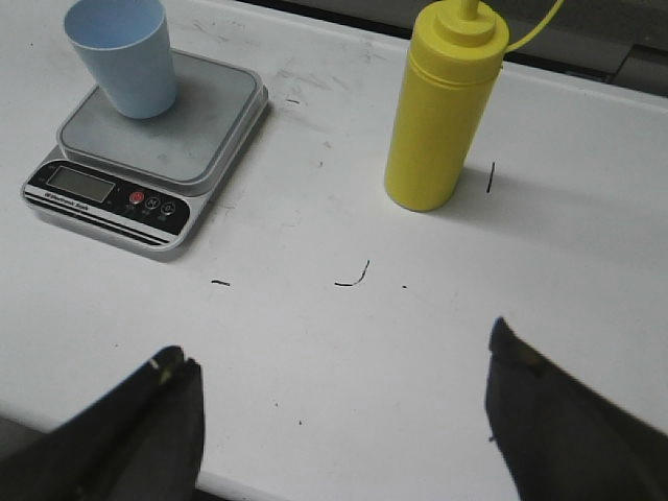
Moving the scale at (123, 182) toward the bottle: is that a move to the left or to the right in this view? right
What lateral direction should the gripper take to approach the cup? left
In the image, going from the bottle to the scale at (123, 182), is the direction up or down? down
